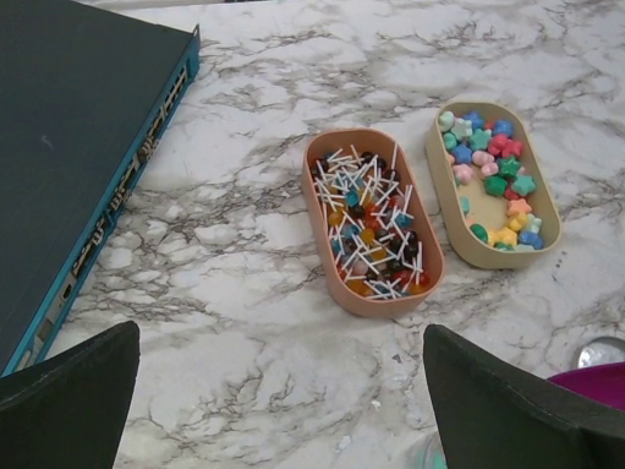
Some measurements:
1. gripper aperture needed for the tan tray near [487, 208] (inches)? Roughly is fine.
4 in.
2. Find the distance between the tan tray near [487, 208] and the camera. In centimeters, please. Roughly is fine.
51 cm.
